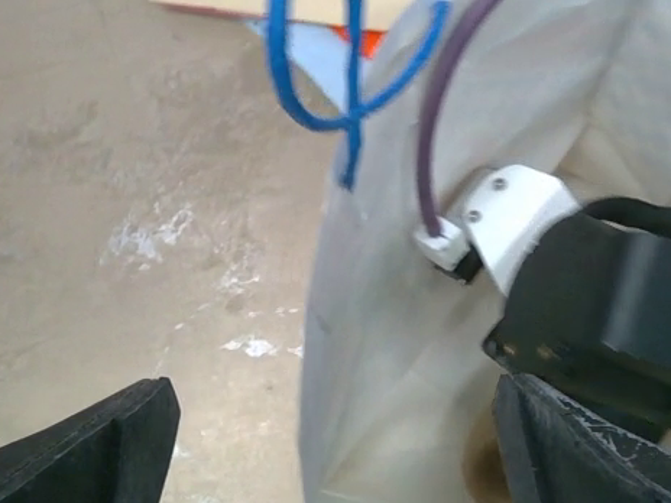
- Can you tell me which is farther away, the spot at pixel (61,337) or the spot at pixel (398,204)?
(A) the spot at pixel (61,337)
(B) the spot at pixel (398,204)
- A
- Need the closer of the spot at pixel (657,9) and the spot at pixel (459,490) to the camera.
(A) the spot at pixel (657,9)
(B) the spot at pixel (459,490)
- A
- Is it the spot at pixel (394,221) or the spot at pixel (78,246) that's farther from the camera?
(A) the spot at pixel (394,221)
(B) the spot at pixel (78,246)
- B
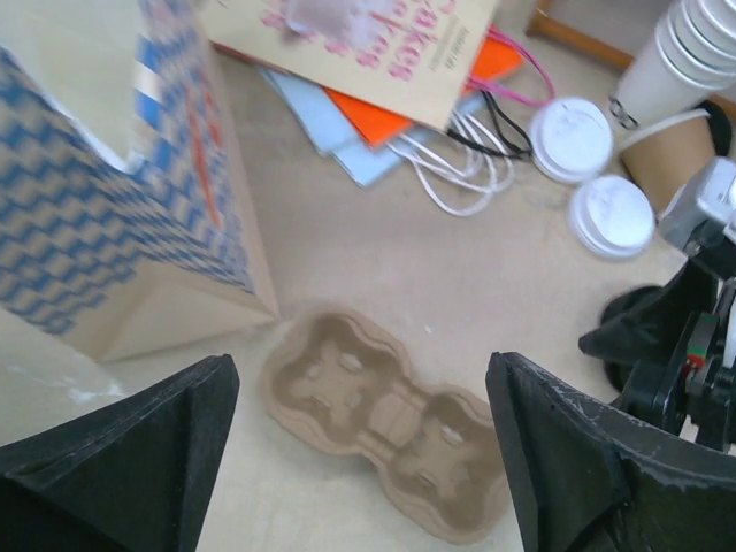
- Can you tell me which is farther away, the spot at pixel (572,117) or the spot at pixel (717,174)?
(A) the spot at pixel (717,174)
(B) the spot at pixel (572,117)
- B
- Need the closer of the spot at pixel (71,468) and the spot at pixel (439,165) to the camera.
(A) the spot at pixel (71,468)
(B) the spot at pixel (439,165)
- A
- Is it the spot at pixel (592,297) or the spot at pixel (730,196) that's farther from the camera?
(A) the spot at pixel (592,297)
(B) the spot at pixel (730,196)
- A
